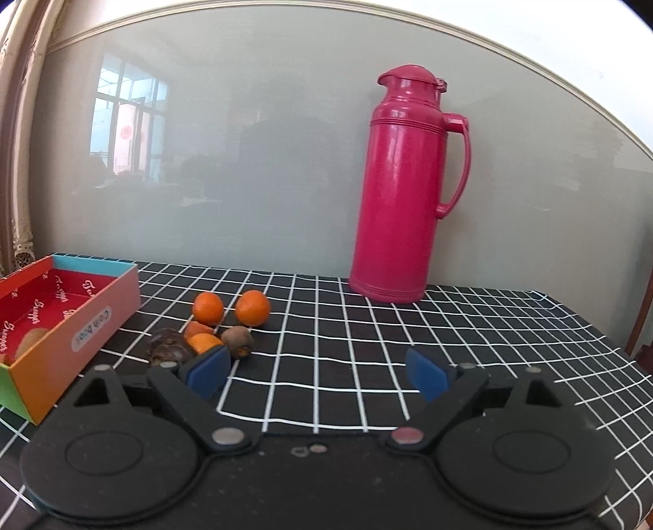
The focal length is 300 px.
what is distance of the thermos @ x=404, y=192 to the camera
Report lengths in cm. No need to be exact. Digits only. 43
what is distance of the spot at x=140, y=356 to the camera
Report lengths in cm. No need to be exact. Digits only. 26
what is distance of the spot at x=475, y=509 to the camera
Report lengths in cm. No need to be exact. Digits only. 3
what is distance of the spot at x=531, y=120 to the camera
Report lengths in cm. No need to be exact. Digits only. 49
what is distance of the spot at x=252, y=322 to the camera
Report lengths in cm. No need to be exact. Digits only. 34
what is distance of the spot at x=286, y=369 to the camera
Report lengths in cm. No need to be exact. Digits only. 28
